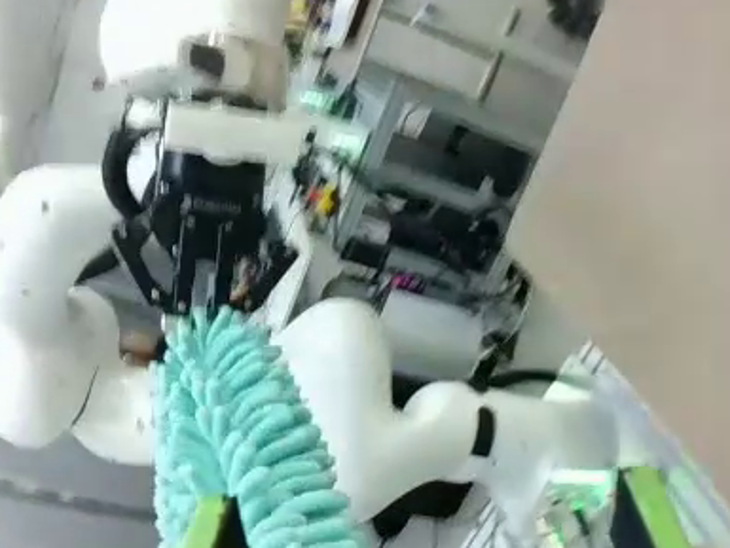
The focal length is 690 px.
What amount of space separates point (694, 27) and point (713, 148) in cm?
15.8

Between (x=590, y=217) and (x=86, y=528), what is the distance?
3137 millimetres

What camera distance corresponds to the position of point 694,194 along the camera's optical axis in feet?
2.032

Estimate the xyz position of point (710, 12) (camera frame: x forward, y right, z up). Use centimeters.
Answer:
(64.2, 37.2, 28.3)

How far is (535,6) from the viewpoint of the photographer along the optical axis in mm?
2281

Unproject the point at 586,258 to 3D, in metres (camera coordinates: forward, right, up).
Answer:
(0.780, 0.260, 0.019)

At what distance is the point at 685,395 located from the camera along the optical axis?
0.564 meters

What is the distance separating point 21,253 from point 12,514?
118.98 inches

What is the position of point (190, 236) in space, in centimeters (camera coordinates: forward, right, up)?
(42.5, -11.0, 2.5)

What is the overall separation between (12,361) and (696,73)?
762mm

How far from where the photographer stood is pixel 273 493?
9.52 inches

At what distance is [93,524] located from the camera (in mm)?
3130

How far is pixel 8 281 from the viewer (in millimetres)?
593

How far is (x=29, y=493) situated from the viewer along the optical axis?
10.151 ft

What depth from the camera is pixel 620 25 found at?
814 mm

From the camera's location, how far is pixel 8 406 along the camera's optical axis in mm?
624

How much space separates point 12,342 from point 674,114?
0.721 metres
